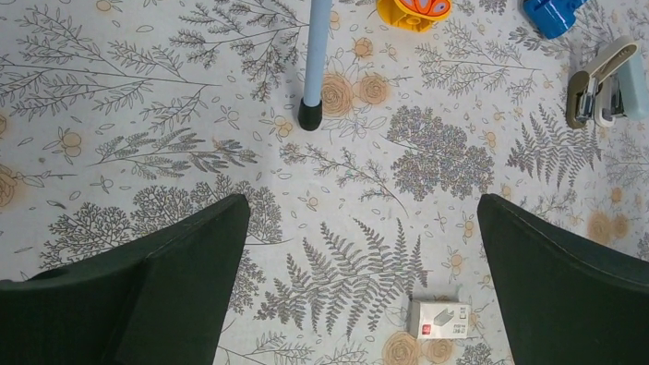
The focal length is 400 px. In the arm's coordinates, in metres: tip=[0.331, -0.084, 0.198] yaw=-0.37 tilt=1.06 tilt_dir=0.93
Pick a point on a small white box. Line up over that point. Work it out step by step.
Small white box: pixel (438, 318)
Where the gripper would land: (267, 197)
Gap right in the image ~ 0.152 m
Gap up in the image ~ -0.106 m
Image right, in the arm's axes = (cos(yaw), sin(yaw)) = (cos(-0.37), sin(-0.37)) = (0.932, -0.362)
Image up, in the arm's axes = (-sin(yaw), cos(yaw)) = (0.362, 0.932)
Move = gap right * image right + gap up * image up = 0.152 * (0.932, -0.362) + (-0.106) * (0.362, 0.932) = (0.103, -0.154) m
New position = tip + move = (0.331, -0.084) + (0.103, -0.154) = (0.434, -0.238) m
Distance to move = sqrt(0.103**2 + (-0.154)**2) = 0.185 m
Lined up before the move (within 0.02 m)? 0.185 >= 0.02, so no
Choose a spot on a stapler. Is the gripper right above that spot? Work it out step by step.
Stapler: pixel (606, 87)
Where the gripper would land: (267, 197)
Gap right in the image ~ 0.392 m
Gap up in the image ~ 0.133 m
Image right, in the arm's axes = (cos(yaw), sin(yaw)) = (cos(-0.37), sin(-0.37)) = (0.932, -0.362)
Image up, in the arm's axes = (-sin(yaw), cos(yaw)) = (0.362, 0.932)
Move = gap right * image right + gap up * image up = 0.392 * (0.932, -0.362) + 0.133 * (0.362, 0.932) = (0.413, -0.018) m
New position = tip + move = (0.331, -0.084) + (0.413, -0.018) = (0.744, -0.102) m
Distance to move = sqrt(0.413**2 + (-0.018)**2) = 0.413 m
Lined up (within 0.02 m)? 0.413 >= 0.02, so no
